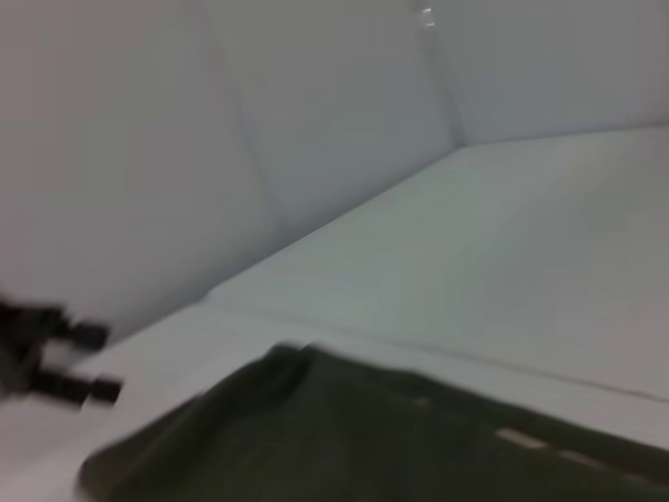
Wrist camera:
the shirt @ column 375, row 452 depth estimate	18.0 in.
depth of the spot at pixel column 121, row 20	33.8 in.
greater camera distance (the spot at pixel column 334, row 122, the spot at pixel column 472, row 452)	The spot at pixel column 334, row 122.
the spot at pixel column 554, row 146 distance from lens	42.2 in.
point-to-point distance the spot at pixel column 276, row 98–the shirt @ column 375, row 452	26.1 in.
distance between the spot at pixel column 383, row 1 and the spot at pixel column 472, row 452	34.1 in.
